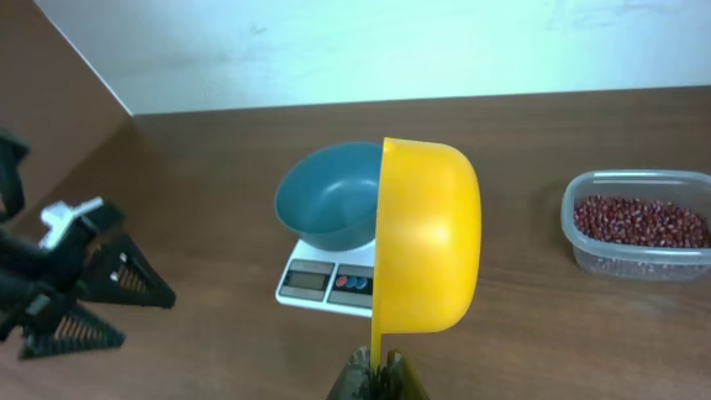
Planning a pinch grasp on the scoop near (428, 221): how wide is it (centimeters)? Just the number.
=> 2.8
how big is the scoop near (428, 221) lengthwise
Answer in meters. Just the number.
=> 0.053
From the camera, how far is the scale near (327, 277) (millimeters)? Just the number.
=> 528
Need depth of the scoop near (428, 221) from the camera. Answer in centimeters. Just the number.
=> 10.3
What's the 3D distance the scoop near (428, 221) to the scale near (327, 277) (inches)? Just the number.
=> 17.3
